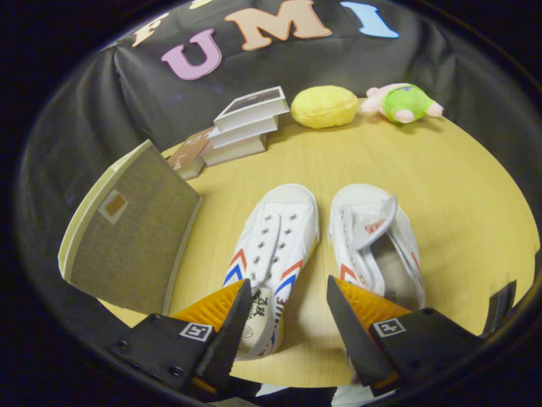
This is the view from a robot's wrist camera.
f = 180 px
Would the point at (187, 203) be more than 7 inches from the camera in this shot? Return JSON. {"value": true}
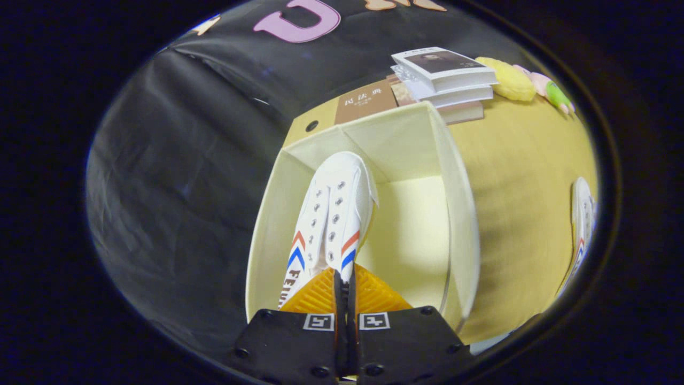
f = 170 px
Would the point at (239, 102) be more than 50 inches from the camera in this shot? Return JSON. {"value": false}
